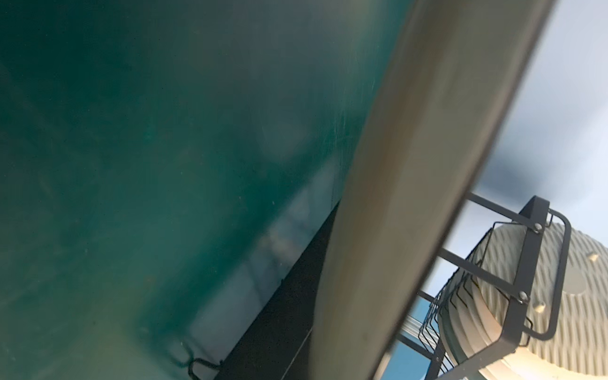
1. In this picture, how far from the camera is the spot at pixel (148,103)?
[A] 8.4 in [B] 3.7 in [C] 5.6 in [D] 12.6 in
[C] 5.6 in
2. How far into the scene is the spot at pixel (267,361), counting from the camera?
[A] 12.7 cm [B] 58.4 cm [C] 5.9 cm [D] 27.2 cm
[D] 27.2 cm
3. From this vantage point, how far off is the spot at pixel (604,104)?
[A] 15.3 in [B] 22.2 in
[A] 15.3 in
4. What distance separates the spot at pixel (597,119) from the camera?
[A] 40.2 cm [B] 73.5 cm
[A] 40.2 cm
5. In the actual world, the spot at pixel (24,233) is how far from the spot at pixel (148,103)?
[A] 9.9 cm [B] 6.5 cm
[B] 6.5 cm
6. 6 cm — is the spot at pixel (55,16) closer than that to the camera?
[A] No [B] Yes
[A] No
